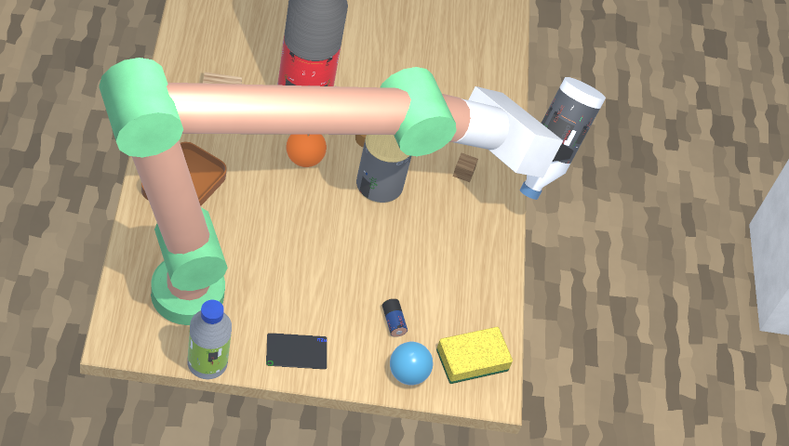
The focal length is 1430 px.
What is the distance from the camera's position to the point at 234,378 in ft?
6.503

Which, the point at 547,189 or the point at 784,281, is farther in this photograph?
the point at 547,189

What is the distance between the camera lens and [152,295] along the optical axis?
2.017m

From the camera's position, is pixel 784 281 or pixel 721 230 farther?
pixel 721 230

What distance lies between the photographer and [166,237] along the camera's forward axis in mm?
1884

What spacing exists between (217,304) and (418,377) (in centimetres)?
30.4

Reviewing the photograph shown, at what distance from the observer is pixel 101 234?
2950mm

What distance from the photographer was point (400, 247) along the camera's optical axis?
215.8 cm

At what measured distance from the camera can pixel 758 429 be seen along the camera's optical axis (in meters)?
2.916

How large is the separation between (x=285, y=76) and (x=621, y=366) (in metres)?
1.119

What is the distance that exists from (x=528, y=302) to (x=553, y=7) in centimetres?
89.4

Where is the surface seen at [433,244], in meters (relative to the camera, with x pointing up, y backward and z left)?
(-0.033, -2.171, -0.059)

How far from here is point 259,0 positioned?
7.928ft

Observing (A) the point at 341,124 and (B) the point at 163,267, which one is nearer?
(A) the point at 341,124

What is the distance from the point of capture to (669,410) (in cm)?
291.1

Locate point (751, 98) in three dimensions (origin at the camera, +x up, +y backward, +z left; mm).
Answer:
(303, -3472, -869)

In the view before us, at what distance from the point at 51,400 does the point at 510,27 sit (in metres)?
1.115
